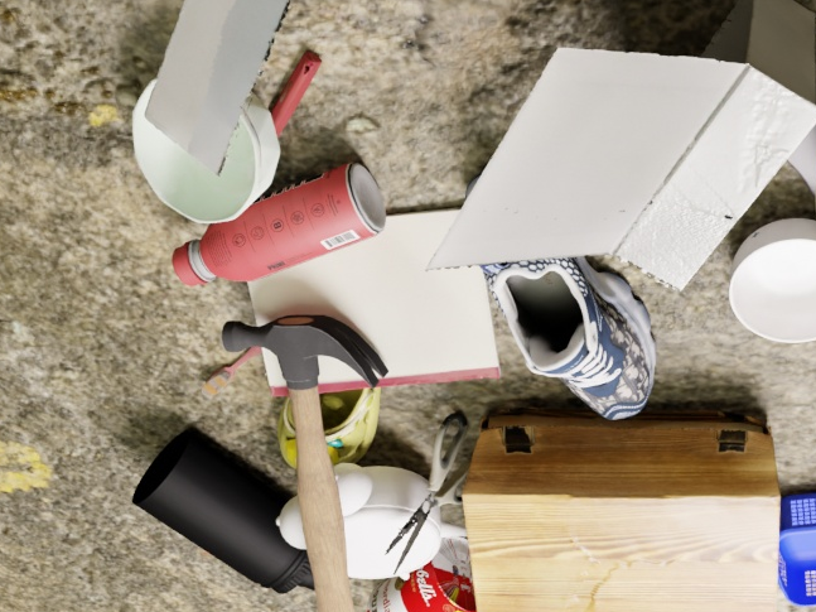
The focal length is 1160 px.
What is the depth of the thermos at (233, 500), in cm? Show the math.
Opposite edges: (142, 476), (312, 587)
Actual span across the line of sight ~ 20.6 cm
Apparent span = sqrt((312 - 142)**2 + (587 - 476)**2) = 203 px
Distance from the camera = focal length * actual span / apparent span = 1160 * 20.6 / 203 = 117.7 cm
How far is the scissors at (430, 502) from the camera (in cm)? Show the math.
Opposite edges: (465, 415), (395, 576)
Actual span across the line of sight ~ 16.4 cm
Apparent span = sqrt((465 - 395)**2 + (576 - 415)**2) = 176 px
Distance from the camera = focal length * actual span / apparent span = 1160 * 16.4 / 176 = 108.1 cm
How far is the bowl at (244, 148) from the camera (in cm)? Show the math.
Opposite edges: (133, 151), (280, 151)
Actual span across the line of sight ~ 11.3 cm
Apparent span = 280 - 133 = 147 px
Distance from the camera = focal length * actual span / apparent span = 1160 * 11.3 / 147 = 89.2 cm
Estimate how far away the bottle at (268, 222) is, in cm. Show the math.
Opposite edges: (175, 272), (381, 192)
Actual span across the line of sight ~ 18.0 cm
Apparent span = sqrt((381 - 175)**2 + (272 - 192)**2) = 221 px
Distance from the camera = focal length * actual span / apparent span = 1160 * 18.0 / 221 = 94.5 cm
